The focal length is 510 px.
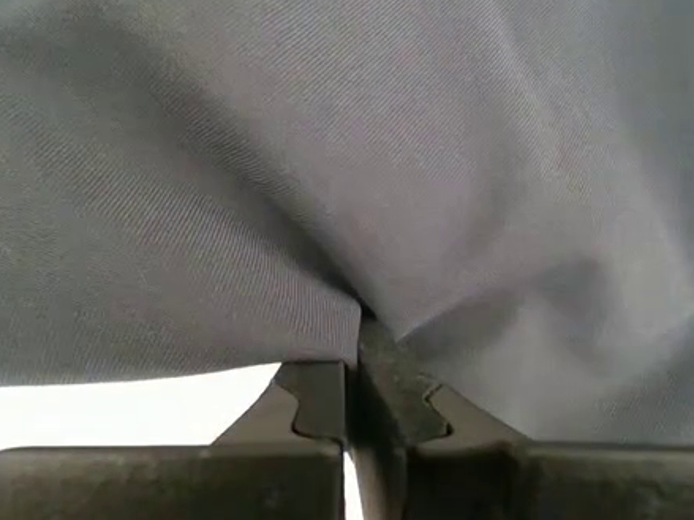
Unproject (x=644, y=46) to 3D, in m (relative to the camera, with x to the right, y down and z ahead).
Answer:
(0.072, -0.052, 0.132)

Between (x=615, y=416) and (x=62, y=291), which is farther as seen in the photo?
(x=615, y=416)

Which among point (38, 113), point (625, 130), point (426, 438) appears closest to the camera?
point (426, 438)

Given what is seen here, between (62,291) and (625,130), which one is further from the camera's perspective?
(625,130)

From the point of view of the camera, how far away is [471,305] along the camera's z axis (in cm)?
12.3

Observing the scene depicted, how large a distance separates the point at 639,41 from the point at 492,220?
60mm

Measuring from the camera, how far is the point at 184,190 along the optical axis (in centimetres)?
9.6

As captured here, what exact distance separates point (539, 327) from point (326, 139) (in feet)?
0.24

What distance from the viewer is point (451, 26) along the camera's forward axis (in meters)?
0.11

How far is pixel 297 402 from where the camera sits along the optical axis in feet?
0.22

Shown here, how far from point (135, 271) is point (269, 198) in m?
0.03

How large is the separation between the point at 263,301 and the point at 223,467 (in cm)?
6.3

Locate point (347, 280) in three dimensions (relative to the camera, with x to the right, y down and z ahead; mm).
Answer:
(0, 4, 107)

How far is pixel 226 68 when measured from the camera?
92 mm

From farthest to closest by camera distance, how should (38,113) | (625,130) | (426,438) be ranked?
(625,130)
(38,113)
(426,438)

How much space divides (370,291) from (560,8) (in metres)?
0.08

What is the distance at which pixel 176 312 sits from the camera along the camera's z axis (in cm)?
9.6

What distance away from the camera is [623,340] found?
0.460ft

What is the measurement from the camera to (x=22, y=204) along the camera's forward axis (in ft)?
0.30

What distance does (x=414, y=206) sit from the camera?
0.11m

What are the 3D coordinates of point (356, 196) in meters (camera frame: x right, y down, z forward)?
(0.002, -0.013, 0.104)

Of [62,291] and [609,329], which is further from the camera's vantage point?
[609,329]
